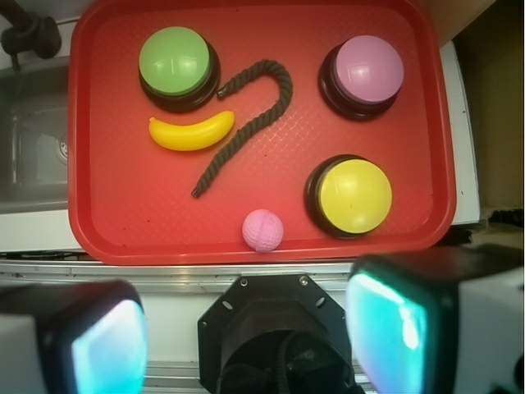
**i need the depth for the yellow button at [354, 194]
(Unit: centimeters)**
25.3

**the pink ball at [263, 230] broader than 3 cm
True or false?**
True.

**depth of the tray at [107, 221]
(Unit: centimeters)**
28.7

